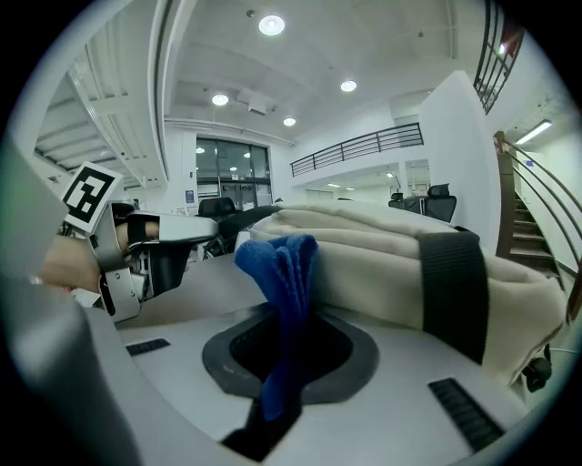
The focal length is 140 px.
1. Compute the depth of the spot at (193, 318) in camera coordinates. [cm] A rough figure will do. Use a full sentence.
The distance from the camera to the spot at (193, 318) is 19 centimeters.
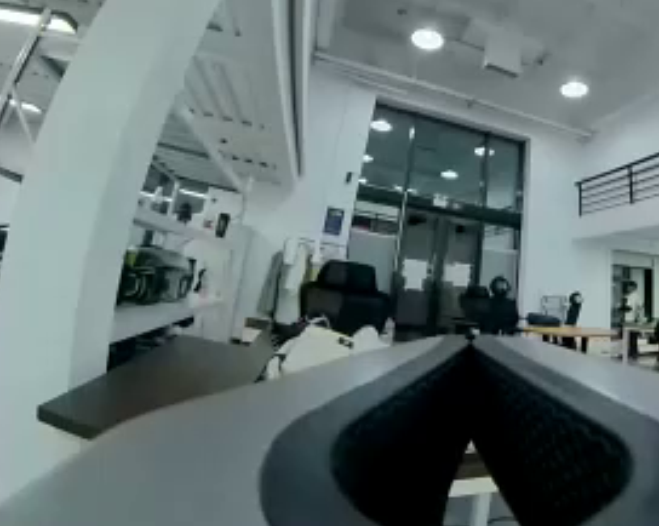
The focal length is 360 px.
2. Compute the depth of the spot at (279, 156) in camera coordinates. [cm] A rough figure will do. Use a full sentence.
The distance from the camera to the spot at (279, 156) is 457 centimeters.
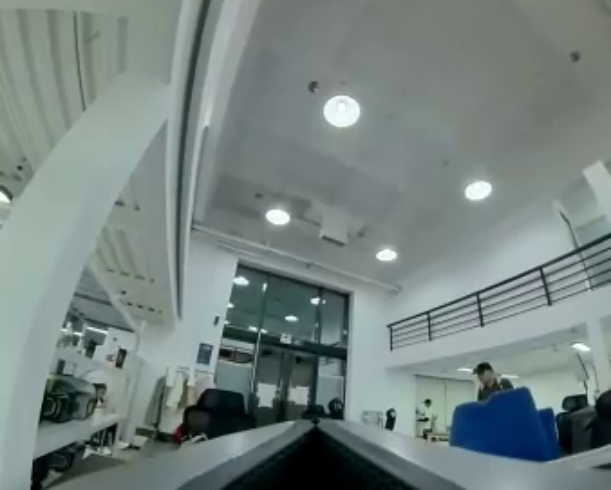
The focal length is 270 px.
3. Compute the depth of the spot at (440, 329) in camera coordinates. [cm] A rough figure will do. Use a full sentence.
The distance from the camera to the spot at (440, 329) is 585 centimeters.
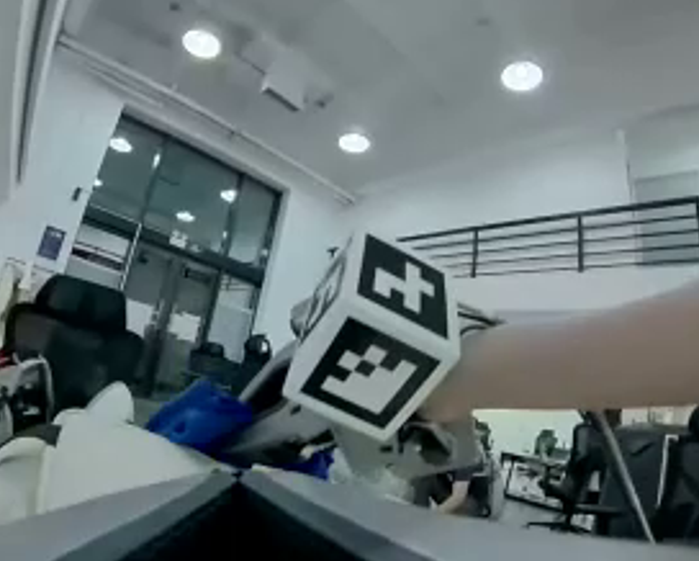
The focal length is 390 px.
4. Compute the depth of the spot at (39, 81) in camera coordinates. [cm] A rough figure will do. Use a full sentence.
The distance from the camera to the spot at (39, 81) is 208 centimeters.
